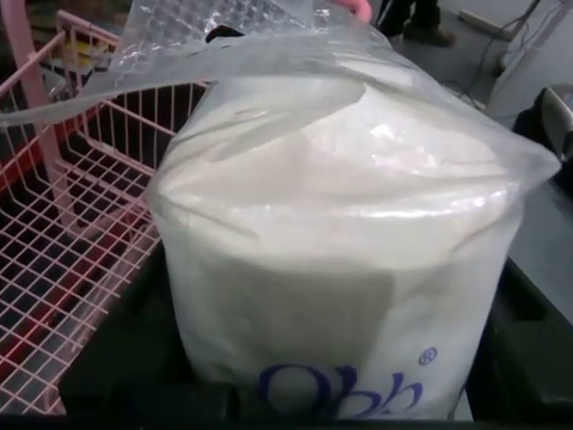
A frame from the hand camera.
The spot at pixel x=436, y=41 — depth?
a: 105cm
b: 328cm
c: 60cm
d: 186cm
d
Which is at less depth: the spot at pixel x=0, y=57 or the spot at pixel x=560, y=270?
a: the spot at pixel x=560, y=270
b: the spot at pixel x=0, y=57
b
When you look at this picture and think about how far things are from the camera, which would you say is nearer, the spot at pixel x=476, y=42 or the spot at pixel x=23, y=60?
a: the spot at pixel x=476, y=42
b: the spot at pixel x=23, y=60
b
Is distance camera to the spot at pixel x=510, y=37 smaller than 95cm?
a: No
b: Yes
a
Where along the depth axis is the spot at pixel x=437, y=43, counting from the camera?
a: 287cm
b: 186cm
b
